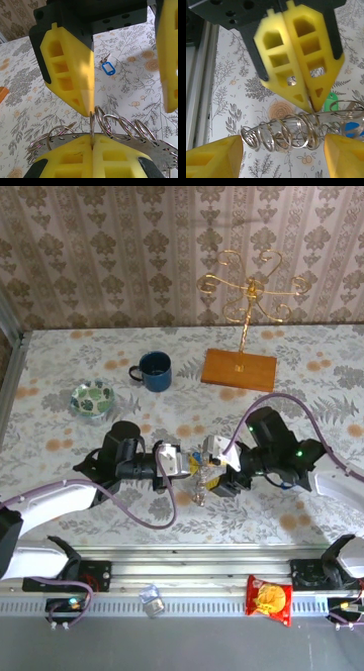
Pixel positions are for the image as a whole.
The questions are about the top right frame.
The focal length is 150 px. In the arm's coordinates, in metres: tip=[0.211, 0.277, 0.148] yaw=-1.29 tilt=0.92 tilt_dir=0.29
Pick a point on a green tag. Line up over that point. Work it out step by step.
Green tag: pixel (329, 101)
Going straight down, the gripper lands at: (284, 154)
Gap right in the picture ≈ 0.074 m
Gap up in the picture ≈ 0.076 m
Picture right, in the arm's axes = (cos(yaw), sin(yaw)) = (cos(-1.29), sin(-1.29)) = (0.277, -0.961)
Picture up, in the arm's axes = (-sin(yaw), cos(yaw)) = (0.961, 0.277)
Move = gap right * picture right + gap up * picture up = 0.074 * (0.277, -0.961) + 0.076 * (0.961, 0.277) = (0.094, -0.050) m
Goal = tip + move = (0.211, 0.277) + (0.094, -0.050) = (0.305, 0.227) m
Distance to move = sqrt(0.094^2 + (-0.050)^2) = 0.106 m
Already lined up (within 0.02 m)? 0.106 >= 0.02, so no
